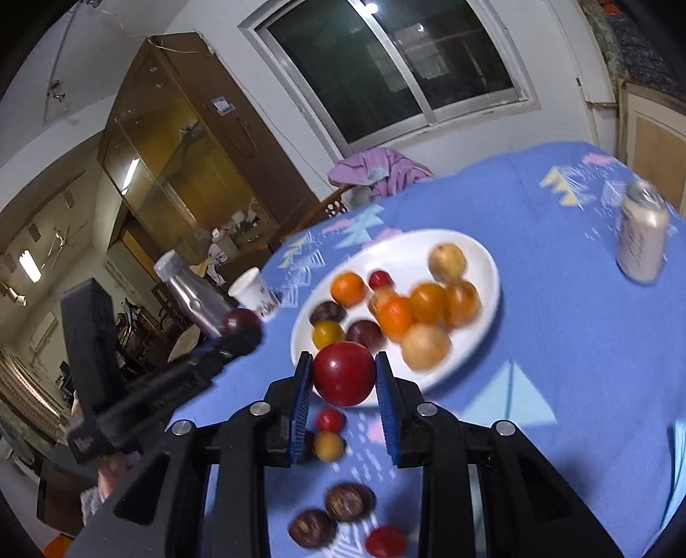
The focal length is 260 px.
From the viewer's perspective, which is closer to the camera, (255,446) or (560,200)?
(255,446)

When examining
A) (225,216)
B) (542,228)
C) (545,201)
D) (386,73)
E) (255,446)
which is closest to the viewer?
(255,446)

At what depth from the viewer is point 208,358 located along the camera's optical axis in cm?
14.6

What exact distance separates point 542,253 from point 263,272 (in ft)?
2.01

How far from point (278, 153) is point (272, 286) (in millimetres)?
1086

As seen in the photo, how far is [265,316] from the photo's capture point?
47.0 cm

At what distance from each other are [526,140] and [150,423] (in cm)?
150.7

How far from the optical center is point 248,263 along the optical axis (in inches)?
50.11

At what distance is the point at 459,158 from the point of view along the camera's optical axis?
1.11 meters

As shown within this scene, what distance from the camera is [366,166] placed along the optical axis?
1051 mm

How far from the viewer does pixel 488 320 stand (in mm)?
195

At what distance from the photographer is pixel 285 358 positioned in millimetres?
370

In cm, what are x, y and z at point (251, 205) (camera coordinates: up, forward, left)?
(52.5, 146.9, 56.8)

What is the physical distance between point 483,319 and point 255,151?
1.33 m

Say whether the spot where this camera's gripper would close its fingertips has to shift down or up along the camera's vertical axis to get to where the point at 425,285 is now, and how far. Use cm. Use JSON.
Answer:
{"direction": "up", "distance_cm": 4.3}

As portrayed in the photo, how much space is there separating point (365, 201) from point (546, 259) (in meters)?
1.22

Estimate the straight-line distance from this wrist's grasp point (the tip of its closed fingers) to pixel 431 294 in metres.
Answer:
0.12

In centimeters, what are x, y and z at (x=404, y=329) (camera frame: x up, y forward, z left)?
(-3.5, 24.8, -5.7)

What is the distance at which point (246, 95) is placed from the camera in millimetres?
1116

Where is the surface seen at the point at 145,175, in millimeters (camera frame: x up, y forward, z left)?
(766, 1231, 1302)

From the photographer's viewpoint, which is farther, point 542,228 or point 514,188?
point 514,188

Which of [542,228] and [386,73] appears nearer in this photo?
[542,228]

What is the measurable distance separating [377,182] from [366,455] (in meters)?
1.06

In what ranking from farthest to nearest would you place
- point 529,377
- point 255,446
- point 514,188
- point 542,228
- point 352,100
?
1. point 352,100
2. point 514,188
3. point 542,228
4. point 529,377
5. point 255,446

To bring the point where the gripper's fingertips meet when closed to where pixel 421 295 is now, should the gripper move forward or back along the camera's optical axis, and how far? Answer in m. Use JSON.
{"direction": "forward", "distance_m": 0.095}

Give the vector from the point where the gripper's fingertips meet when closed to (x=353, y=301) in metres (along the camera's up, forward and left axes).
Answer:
(0.024, 0.222, -0.011)

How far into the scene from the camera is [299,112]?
46.18 inches
